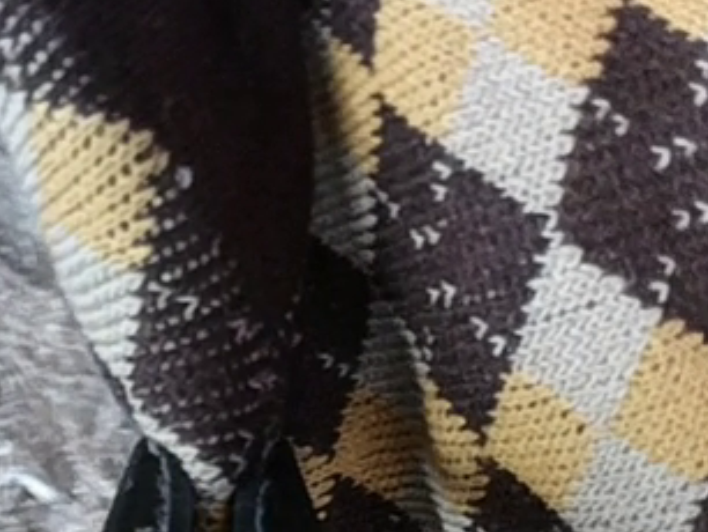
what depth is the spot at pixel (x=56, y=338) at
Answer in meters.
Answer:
0.13 m.
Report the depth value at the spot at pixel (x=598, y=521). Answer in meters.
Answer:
0.08 m.
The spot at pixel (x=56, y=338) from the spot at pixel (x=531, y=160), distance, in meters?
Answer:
0.09 m.
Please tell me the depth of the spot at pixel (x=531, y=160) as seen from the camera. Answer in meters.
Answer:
0.08 m.
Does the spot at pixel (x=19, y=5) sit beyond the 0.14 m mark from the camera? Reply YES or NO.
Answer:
NO.
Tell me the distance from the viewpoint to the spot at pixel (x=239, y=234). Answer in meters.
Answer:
0.08 m.
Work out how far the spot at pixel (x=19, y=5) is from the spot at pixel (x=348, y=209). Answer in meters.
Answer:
0.04 m.
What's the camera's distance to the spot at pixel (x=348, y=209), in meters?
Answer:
0.09 m.
